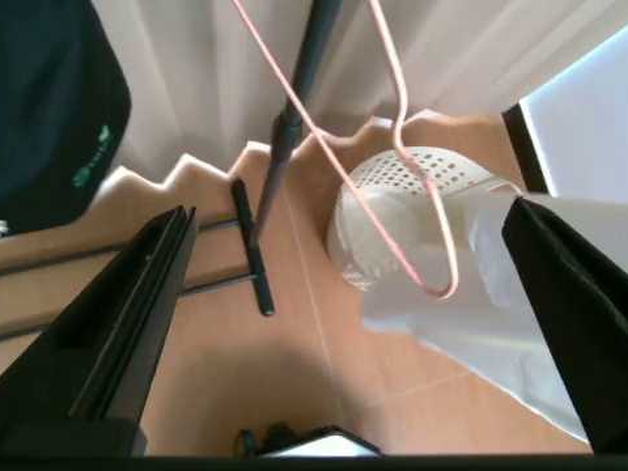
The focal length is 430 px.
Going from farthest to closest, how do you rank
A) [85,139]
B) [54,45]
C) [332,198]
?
[332,198], [85,139], [54,45]

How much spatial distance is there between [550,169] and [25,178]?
145.9cm

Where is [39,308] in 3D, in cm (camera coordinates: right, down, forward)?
(-72.6, 19.2, 113.6)

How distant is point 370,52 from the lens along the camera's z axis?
907mm

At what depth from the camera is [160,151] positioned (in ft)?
3.64

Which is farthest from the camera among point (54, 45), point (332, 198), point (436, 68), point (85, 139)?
point (332, 198)

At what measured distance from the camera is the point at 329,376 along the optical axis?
1.24 metres

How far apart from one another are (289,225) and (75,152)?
2.713ft

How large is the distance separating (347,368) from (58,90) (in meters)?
1.04

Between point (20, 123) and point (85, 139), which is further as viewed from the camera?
point (85, 139)

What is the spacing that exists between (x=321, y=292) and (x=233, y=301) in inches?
10.14

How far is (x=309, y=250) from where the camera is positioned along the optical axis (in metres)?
1.31

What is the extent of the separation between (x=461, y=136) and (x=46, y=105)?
134.2 centimetres

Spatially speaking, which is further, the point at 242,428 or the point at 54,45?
the point at 242,428

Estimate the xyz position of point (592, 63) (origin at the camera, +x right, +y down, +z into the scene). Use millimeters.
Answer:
(779, -483, 1190)

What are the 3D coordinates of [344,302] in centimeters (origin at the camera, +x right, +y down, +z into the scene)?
(9.0, 20.0, 129.2)

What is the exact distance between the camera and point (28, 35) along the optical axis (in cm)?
38.3

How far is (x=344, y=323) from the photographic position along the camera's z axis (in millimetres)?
1279

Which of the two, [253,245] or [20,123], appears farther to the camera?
[253,245]

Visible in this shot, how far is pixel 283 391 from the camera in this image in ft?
3.95

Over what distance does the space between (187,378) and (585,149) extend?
52.03 inches

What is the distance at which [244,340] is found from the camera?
1.22 meters

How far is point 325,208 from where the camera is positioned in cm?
134.7
